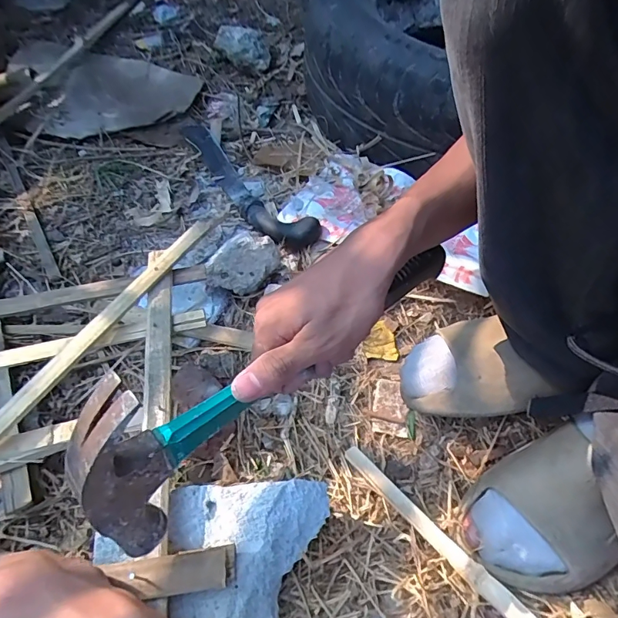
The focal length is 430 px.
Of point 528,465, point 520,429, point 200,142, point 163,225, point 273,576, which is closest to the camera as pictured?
point 273,576

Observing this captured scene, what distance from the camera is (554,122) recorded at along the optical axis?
0.607 feet

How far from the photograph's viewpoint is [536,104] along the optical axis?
0.591 ft

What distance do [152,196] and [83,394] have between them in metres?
0.335

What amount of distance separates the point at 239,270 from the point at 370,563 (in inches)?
13.49

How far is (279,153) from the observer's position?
0.703 metres

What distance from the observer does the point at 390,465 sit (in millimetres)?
447

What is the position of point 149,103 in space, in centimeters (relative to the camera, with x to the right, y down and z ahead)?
(-31.1, -40.1, 84.0)

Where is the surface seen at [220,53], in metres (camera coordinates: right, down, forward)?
(-0.184, -0.532, 0.896)

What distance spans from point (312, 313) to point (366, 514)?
24.4 centimetres

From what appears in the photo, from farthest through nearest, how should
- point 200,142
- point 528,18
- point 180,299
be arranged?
point 200,142, point 180,299, point 528,18

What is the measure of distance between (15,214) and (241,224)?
32.0cm

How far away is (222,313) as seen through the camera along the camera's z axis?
54.7cm

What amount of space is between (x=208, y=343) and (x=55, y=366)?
0.169m

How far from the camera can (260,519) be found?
0.329 meters

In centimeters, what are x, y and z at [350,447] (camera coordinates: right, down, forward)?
(4.4, 14.6, 45.4)

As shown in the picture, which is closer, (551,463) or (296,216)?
(551,463)

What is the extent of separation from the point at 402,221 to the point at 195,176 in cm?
50.6

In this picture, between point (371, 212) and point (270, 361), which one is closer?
point (270, 361)

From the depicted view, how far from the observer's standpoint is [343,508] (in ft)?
1.346

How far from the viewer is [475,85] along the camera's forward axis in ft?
0.641

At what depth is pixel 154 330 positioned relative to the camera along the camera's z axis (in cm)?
39.6

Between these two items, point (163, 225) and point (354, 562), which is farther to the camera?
point (163, 225)
